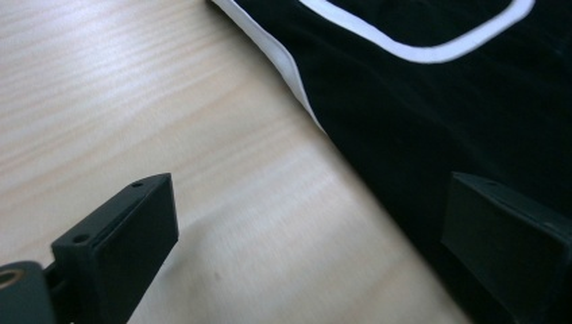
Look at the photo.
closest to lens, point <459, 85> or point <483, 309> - Point <483, 309>.
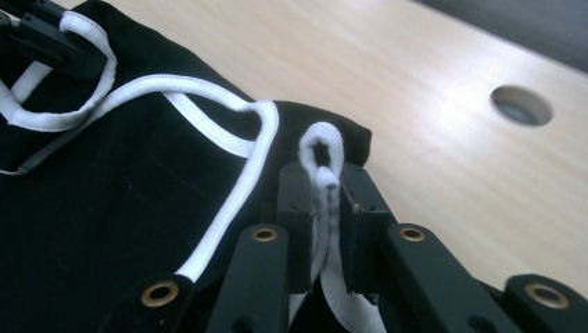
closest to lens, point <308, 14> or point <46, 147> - Point <46, 147>.
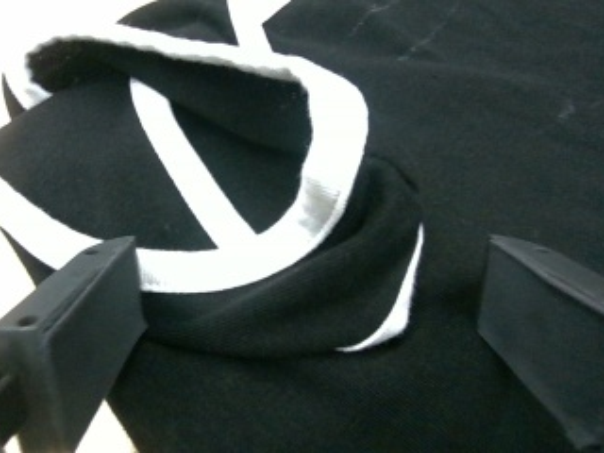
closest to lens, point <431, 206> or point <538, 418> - Point <538, 418>.
